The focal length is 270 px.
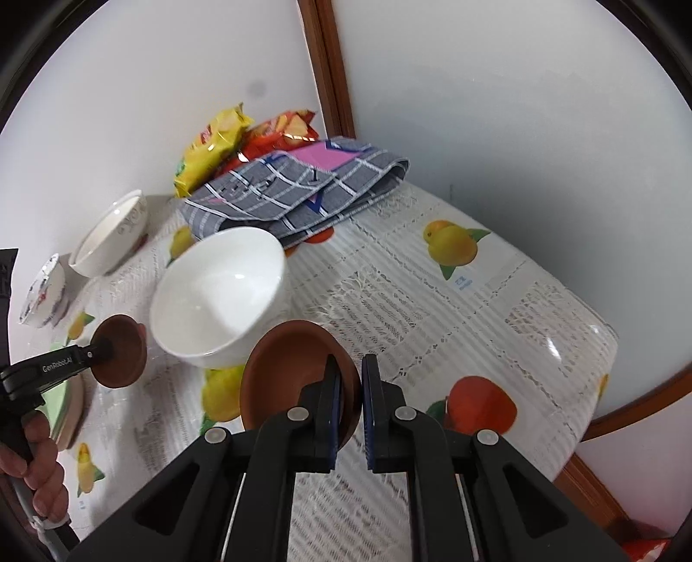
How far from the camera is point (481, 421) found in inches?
5.99

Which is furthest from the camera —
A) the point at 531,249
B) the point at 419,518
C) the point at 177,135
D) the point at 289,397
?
the point at 177,135

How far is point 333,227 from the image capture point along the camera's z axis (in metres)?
0.286

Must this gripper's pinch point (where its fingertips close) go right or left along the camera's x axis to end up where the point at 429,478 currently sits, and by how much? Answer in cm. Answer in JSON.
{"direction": "right", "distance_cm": 1.7}

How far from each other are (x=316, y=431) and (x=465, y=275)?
7.93 inches

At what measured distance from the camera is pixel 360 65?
389mm

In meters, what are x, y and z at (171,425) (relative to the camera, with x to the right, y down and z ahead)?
(-0.154, 0.112, 0.170)

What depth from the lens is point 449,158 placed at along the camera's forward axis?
39.3 centimetres

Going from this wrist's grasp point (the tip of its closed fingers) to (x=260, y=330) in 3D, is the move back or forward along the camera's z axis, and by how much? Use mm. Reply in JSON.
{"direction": "forward", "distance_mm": 30}

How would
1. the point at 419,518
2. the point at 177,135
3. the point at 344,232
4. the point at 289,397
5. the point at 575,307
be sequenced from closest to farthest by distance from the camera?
the point at 419,518
the point at 289,397
the point at 575,307
the point at 344,232
the point at 177,135

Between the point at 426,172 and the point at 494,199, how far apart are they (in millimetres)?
153

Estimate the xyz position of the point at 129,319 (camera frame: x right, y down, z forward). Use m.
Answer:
(-0.205, 0.022, 0.181)

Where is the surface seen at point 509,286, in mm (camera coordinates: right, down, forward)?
(143, -7, 211)

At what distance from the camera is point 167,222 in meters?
0.373

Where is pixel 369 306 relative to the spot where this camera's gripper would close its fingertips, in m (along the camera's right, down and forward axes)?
(0.013, -0.027, 0.091)

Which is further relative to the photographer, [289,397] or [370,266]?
[370,266]

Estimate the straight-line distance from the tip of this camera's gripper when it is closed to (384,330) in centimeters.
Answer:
8.0

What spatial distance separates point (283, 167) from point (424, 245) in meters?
0.217

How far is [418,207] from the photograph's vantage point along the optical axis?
0.292m

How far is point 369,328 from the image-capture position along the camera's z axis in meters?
0.208

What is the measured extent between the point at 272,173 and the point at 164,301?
224 mm

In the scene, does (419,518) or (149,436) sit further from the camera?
(149,436)

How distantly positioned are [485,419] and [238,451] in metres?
0.158

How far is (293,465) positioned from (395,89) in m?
0.535

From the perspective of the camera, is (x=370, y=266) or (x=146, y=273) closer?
(x=370, y=266)

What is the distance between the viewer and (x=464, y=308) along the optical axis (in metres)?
0.207

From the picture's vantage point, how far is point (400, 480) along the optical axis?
138 mm
